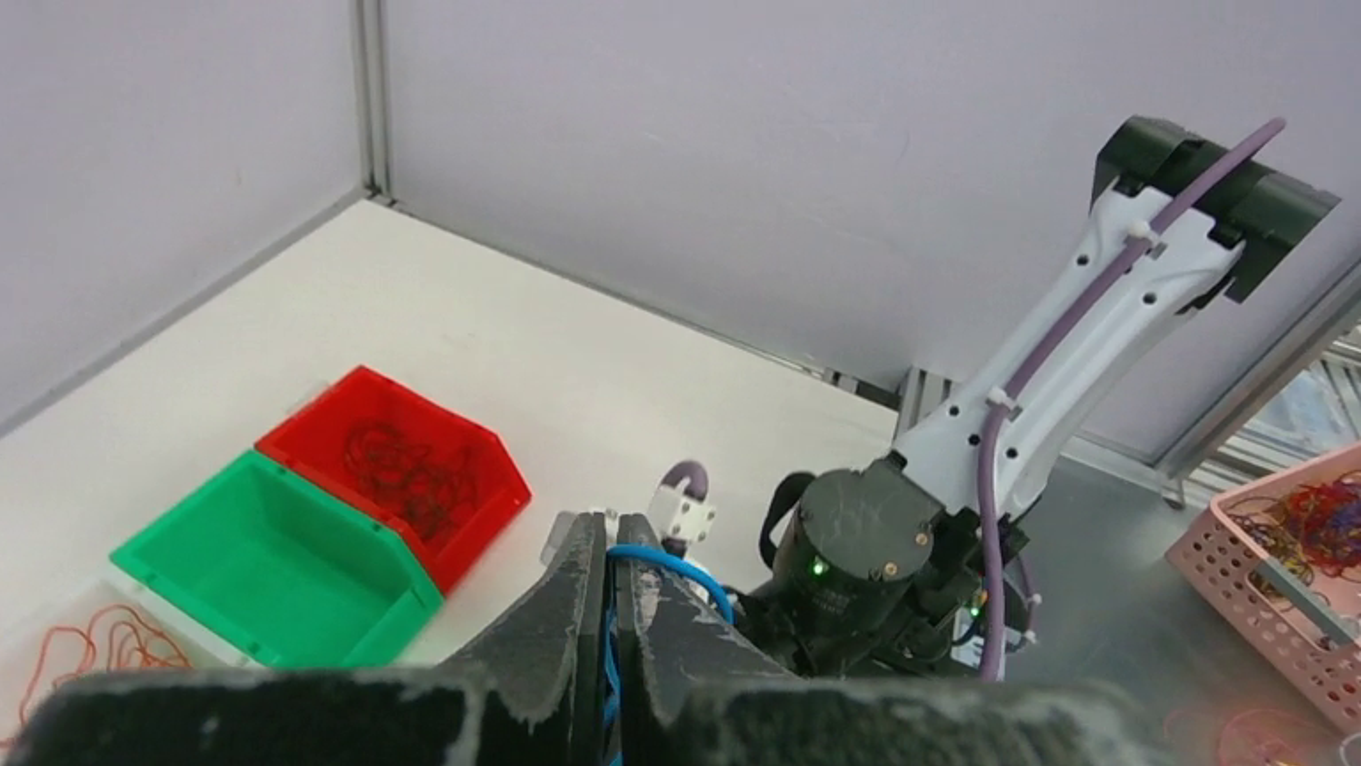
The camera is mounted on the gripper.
how wide would u say the green box seen at x=293, y=575 is

4.7 in.

